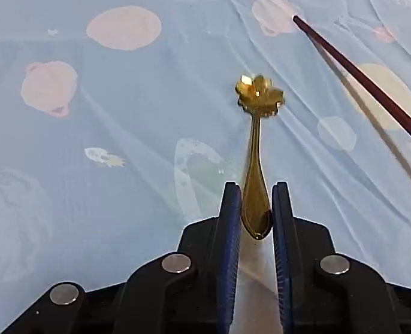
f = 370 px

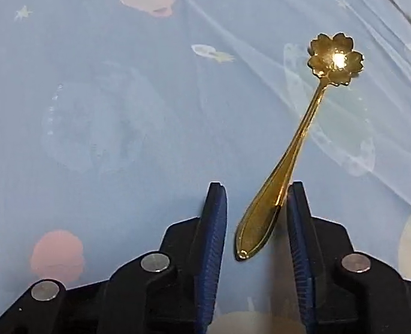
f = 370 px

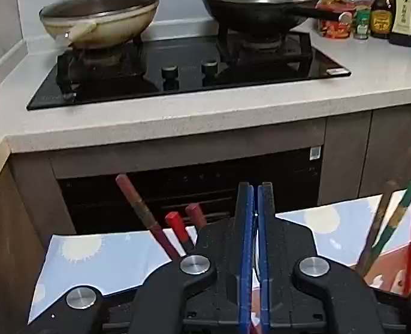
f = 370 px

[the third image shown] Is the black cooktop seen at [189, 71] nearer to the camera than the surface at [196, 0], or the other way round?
black cooktop seen at [189, 71]

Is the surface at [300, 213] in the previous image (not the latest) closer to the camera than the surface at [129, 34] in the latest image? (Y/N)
Y

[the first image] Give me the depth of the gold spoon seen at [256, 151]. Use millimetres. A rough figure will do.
183

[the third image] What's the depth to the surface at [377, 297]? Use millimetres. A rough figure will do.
75

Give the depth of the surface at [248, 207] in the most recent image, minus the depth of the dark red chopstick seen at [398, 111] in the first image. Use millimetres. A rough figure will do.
-87

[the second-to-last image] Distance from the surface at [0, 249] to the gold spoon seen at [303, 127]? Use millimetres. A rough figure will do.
128

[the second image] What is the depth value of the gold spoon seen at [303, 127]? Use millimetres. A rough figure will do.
151

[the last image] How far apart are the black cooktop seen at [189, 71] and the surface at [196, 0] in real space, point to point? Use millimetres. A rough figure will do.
389

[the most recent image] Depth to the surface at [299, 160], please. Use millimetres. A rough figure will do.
813

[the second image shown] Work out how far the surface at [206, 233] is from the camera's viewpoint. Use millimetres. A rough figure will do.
98

